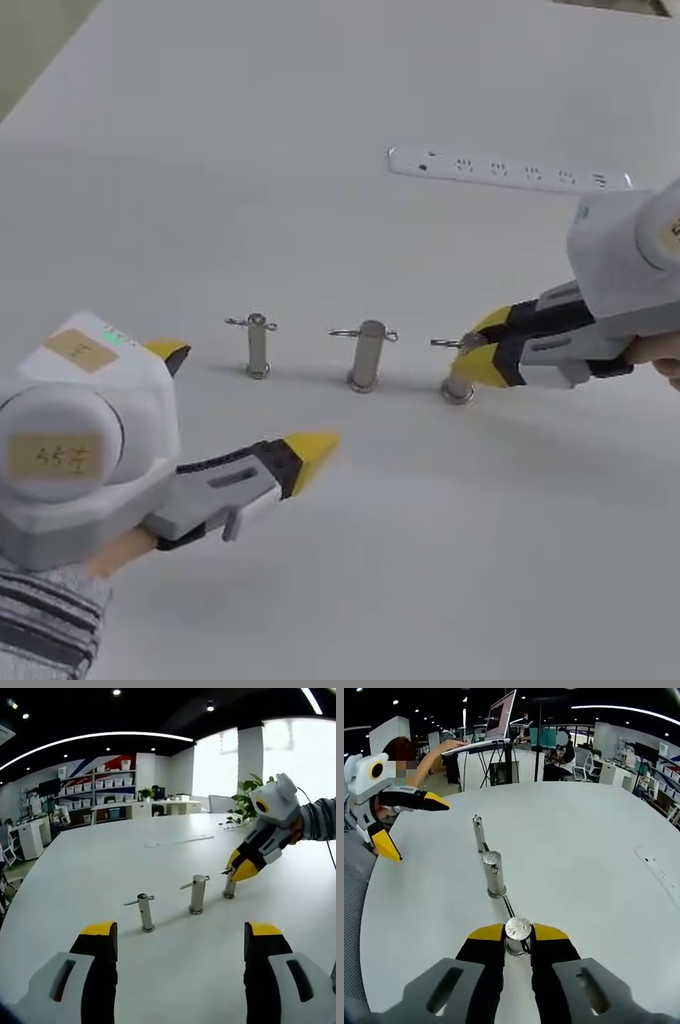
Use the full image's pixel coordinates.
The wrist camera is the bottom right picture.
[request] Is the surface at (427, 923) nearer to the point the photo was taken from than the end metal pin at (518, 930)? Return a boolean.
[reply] False
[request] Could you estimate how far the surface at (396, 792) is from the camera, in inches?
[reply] Roughly 6.6 inches from the viewpoint.
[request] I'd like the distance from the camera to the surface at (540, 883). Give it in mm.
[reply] It's about 207 millimeters away.
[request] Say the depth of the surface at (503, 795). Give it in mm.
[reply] Maybe 436 millimeters.
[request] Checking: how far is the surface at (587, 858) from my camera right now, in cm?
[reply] Somewhere near 24.1 centimeters.
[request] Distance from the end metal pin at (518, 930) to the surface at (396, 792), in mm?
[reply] 260 millimeters
